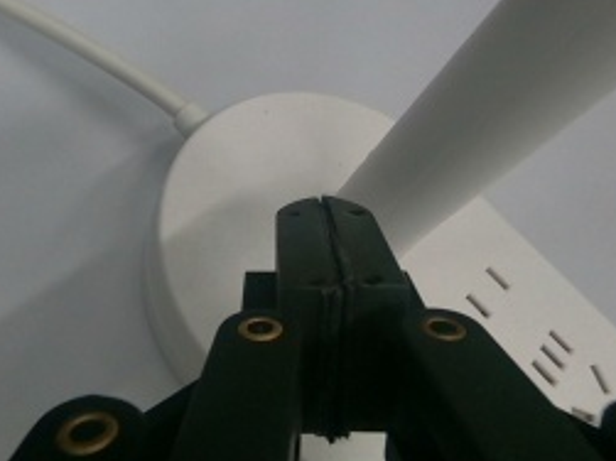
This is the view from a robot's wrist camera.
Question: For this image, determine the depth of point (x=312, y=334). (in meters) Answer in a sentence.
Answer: From the viewpoint of this photo, point (x=312, y=334) is 0.079 meters away.

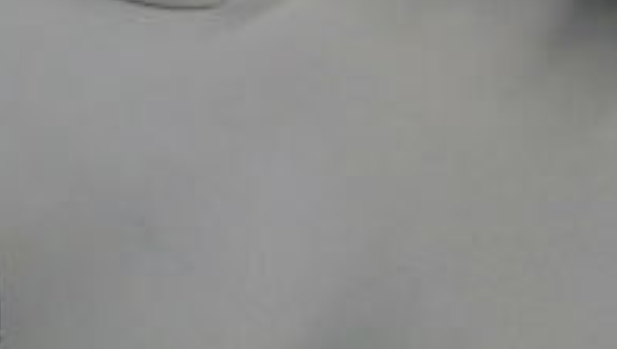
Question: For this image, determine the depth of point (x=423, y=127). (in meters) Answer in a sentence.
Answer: From the viewpoint of this photo, point (x=423, y=127) is 0.257 meters away.

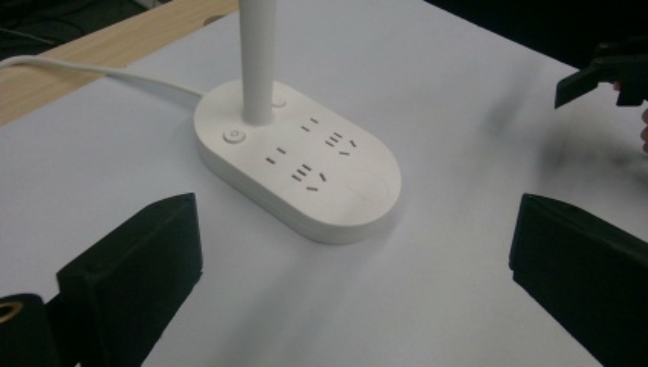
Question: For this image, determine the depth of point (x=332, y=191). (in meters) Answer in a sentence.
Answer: From the viewpoint of this photo, point (x=332, y=191) is 0.241 meters away.

